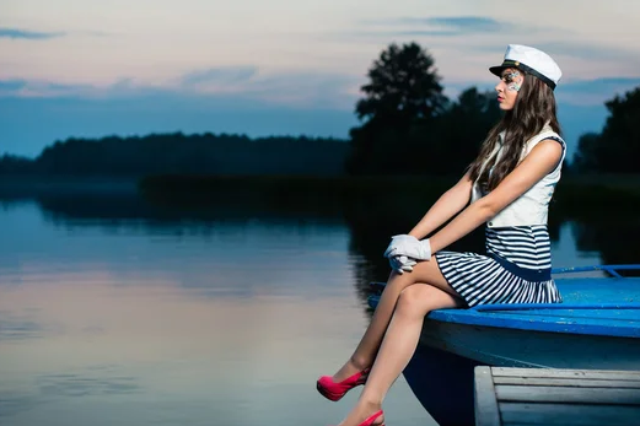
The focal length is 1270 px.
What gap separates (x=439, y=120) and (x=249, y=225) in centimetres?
4106

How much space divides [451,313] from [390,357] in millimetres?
300

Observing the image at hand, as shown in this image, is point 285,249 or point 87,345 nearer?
point 87,345

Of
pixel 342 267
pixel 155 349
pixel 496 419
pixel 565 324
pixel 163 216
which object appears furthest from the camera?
pixel 163 216

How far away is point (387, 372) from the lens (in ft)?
16.4

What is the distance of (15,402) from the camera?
21.0 ft

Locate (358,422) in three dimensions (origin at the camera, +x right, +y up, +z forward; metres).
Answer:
(0.15, -0.81, 4.92)

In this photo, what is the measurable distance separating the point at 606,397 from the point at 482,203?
1.17m

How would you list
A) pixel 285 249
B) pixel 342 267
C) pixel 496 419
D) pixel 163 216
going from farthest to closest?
pixel 163 216 → pixel 285 249 → pixel 342 267 → pixel 496 419

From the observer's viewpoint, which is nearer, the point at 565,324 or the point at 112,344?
the point at 565,324

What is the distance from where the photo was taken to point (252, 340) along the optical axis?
8.49 metres

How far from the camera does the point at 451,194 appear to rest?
549cm

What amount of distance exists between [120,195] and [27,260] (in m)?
49.6

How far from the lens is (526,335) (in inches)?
197

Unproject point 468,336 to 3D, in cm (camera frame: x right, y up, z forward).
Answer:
(60, -50, 511)

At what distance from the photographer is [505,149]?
5.38 metres

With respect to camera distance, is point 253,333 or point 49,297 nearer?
point 253,333

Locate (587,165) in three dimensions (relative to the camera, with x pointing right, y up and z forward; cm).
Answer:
(1206, 216, 5746)

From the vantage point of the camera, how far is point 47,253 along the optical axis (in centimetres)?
1731

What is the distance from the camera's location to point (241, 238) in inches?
821

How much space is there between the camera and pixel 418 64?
77080 millimetres

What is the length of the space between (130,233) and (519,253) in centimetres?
1763

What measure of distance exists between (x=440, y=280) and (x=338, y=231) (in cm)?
1777
